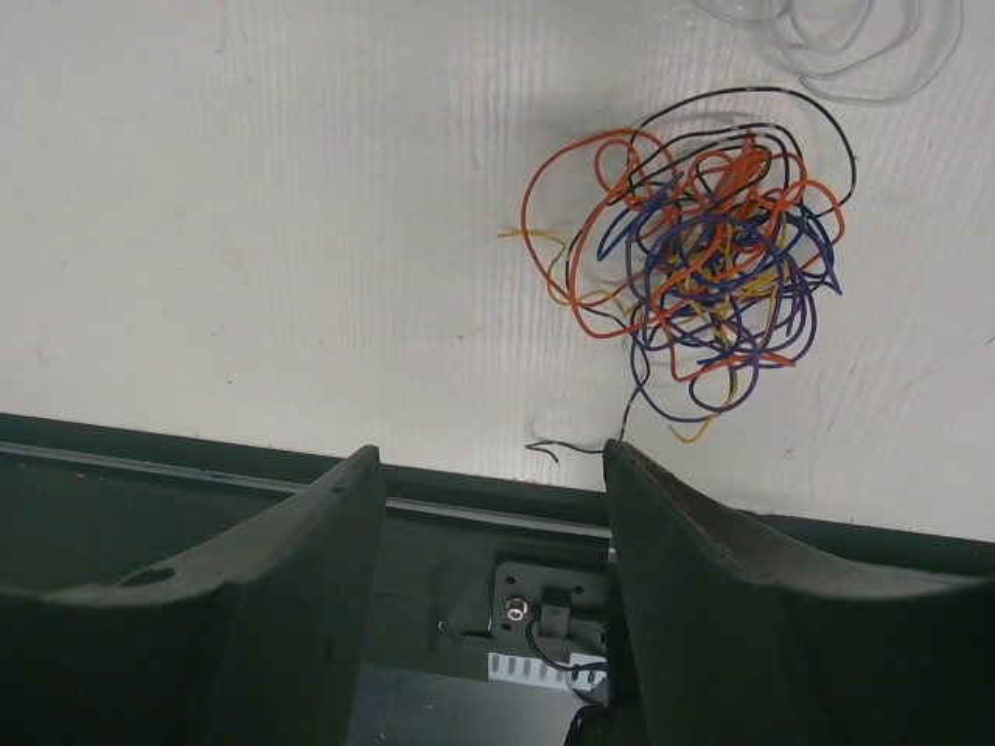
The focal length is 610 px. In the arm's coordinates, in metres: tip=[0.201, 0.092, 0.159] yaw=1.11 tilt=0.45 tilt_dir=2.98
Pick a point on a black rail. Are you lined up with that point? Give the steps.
Black rail: pixel (467, 496)
Spot straight below the gripper: (543, 279)
Offset right in the image ≈ -0.041 m
Offset up in the image ≈ -0.132 m
Image right, in the arm's axes = (cos(yaw), sin(yaw)) = (cos(1.11), sin(1.11)) = (0.445, 0.896)
Image up, in the arm's axes = (-sin(yaw), cos(yaw)) = (-0.896, 0.445)
Move = offset right · image right + offset up · image up = -0.041 · (0.445, 0.896) + (-0.132) · (-0.896, 0.445) = (0.100, -0.095) m
Target = tip + move = (0.201, 0.092) + (0.100, -0.095) = (0.301, -0.003) m
Distance to move = √(0.100² + (-0.095)²) = 0.138 m
Lined up (within 0.02 m)? 0.138 ≥ 0.02, so no
